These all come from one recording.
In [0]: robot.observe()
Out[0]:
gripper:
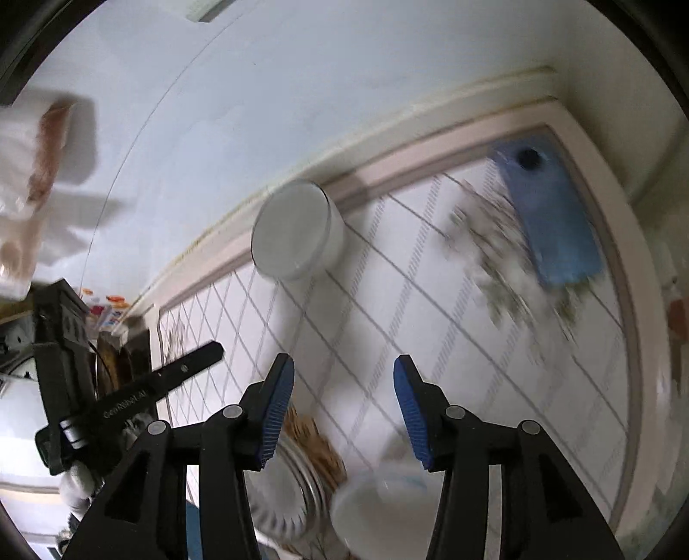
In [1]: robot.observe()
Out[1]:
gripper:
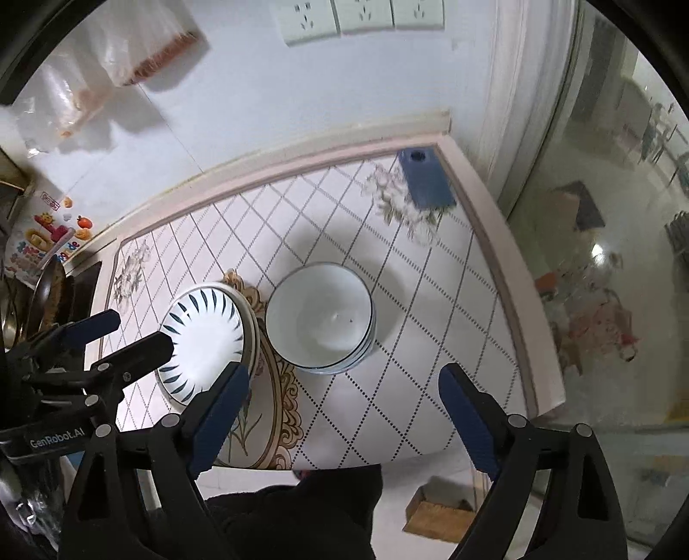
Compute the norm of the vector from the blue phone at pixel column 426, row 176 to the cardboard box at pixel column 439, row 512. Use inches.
That's roughly 37.0 inches.
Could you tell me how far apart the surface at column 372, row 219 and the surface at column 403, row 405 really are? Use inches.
About 11.3 inches, straight-line.
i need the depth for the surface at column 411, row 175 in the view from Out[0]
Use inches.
I'd estimate 10.6 inches.
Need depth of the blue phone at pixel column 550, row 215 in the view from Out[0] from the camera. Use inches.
7.3 inches, roughly.
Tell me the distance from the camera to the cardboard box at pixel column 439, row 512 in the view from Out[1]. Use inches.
Somewhere near 23.3 inches.
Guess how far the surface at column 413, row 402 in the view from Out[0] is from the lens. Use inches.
Looks like 3.4 inches.
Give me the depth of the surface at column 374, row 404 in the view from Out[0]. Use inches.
10.3 inches, roughly.
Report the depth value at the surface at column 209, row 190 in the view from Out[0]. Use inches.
The surface at column 209, row 190 in the view from Out[0] sits about 12.0 inches away.
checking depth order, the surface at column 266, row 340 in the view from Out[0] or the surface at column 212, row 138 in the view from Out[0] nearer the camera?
The surface at column 212, row 138 in the view from Out[0] is nearer.
